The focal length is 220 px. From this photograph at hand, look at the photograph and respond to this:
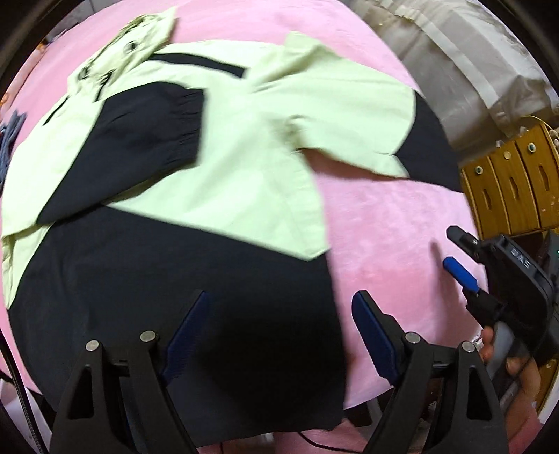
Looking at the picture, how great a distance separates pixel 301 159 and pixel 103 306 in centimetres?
26.0

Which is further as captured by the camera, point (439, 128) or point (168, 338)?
point (439, 128)

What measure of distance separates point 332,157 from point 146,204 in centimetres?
19.7

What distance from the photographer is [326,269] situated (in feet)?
0.643

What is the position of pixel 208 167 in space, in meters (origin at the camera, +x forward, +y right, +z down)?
(0.201, -0.070, -0.070)

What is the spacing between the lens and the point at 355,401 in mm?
187

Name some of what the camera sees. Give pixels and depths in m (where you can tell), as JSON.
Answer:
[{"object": "soft pink plush blanket", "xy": [384, 217], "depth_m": 0.222}, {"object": "crumpled beige cloth", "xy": [454, 70]}]

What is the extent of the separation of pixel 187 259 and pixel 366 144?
0.226 meters

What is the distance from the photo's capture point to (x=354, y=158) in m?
0.209

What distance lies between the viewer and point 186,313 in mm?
86

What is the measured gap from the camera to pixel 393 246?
21.8 centimetres

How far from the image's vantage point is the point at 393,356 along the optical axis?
0.202ft

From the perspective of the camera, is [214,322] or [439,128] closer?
[214,322]

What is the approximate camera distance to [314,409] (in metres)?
0.177

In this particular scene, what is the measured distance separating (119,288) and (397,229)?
30.5 cm

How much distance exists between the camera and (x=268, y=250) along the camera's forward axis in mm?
190

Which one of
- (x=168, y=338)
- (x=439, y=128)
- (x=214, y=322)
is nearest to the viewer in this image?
(x=168, y=338)

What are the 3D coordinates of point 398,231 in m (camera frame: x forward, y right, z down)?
(0.221, 0.138, -0.006)
